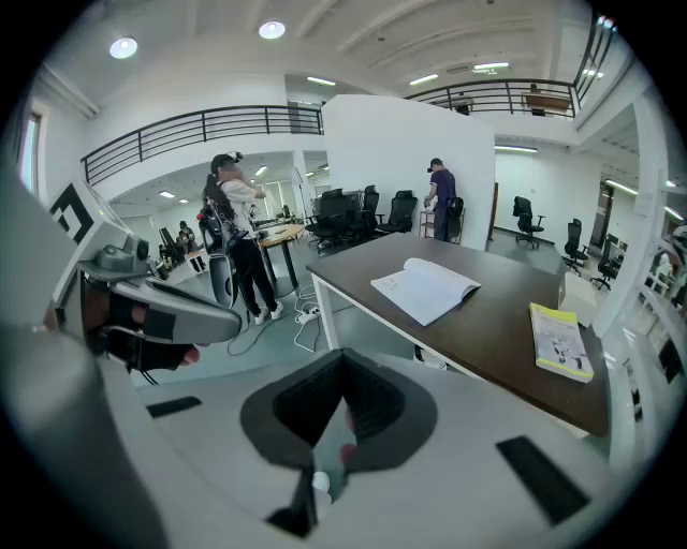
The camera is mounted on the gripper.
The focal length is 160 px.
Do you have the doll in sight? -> no
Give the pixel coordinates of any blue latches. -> not visible
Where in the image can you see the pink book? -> can't see any pink book
What's nearer the camera in this picture, the point at (246, 160) or the open book @ (426, 287)? -> the open book @ (426, 287)
